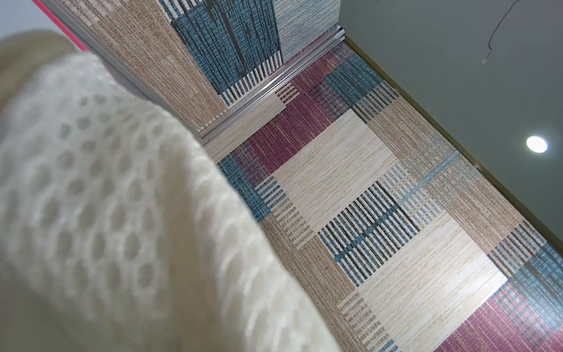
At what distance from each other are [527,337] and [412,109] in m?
0.58

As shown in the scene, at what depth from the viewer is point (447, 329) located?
0.64m

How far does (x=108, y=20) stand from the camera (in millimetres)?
439

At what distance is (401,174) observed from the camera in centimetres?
73.1

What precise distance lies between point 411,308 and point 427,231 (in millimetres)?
180

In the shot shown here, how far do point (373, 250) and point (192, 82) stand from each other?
59.5 centimetres

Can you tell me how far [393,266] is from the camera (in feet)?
2.24

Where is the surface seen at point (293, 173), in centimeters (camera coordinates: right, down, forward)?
(3.5, -0.9, 77.6)

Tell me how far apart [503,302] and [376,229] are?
322mm

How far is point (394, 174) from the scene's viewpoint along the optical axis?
733 millimetres

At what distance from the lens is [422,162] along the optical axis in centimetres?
73.0

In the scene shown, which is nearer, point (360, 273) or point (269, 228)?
point (360, 273)

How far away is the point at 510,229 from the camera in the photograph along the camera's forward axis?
26.11 inches

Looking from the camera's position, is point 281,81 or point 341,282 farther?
point 281,81

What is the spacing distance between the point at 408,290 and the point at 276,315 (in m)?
0.70

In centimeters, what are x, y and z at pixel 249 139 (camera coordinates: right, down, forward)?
(-9.5, -10.5, 82.0)

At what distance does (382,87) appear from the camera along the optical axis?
0.80 metres

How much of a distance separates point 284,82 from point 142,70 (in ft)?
1.36

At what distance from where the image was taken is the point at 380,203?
72.1cm

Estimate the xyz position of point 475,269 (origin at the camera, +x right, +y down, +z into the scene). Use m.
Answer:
(0.477, 0.213, 0.655)

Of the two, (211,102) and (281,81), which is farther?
(281,81)
